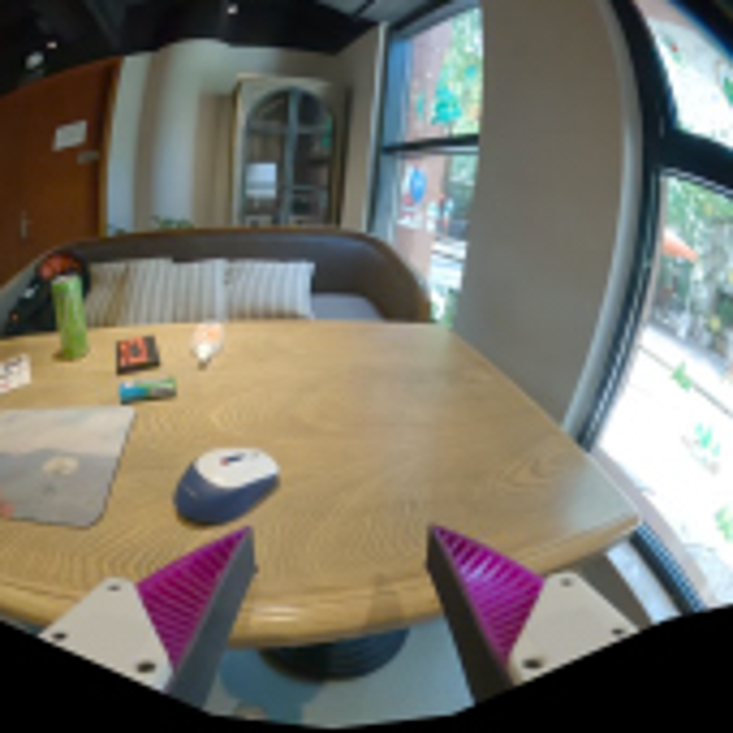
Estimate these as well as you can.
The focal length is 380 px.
Query: What's the range from the camera to the white wall seen at (x=161, y=122)? Round it.
Result: approx. 2.2 m
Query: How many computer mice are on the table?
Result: Just one
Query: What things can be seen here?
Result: A table, a computer mouse, a mouse pad, a green cylinder, a few other small items, a sofa with striped cushions, a cabinet, a door and windows.
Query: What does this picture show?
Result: A gripper with two jaws faces a wooden table with a few small items on it, in a room with a sofa and big windows.
Query: Does the point at (x=278, y=601) fall at a range of less than 0.1 m from the camera? Answer yes or no.
Result: no
Query: Where along the depth axis is the point at (x=562, y=109), counting from the camera? Round it.
Result: approx. 0.9 m
Query: Of the two, the arched glazed doorway seen at (x=286, y=148) and the grey upholstered sofa seen at (x=243, y=247), which one is farther back?
Result: the arched glazed doorway
